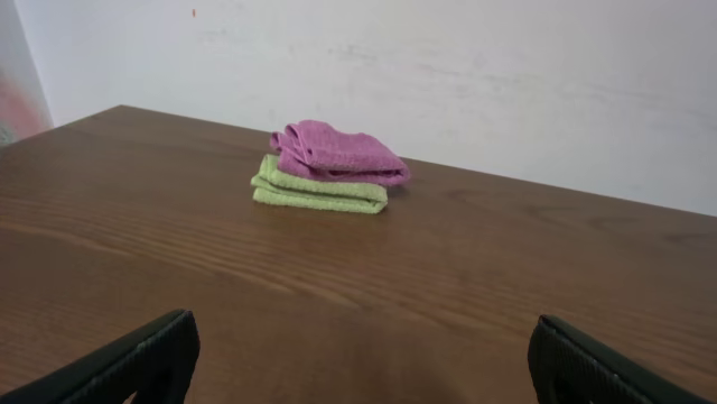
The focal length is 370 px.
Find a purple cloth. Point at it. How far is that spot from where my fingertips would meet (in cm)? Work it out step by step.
Where the fingertips would meet: at (357, 331), depth ~ 9.5 cm
Purple cloth: at (327, 155), depth ~ 41.6 cm
Forward = object depth - fingertip depth = 41.6 - 9.5 = 32.1 cm
Right of the fingertips ~ -3.7 cm
Down from the fingertips ~ -8.7 cm
Distance = sqrt(forward**2 + right**2 + down**2) = sqrt(32.1**2 + (-3.7)**2 + (-8.7)**2) = 33.5 cm
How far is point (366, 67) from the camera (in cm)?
61.0
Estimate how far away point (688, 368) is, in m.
0.308
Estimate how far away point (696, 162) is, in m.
0.582
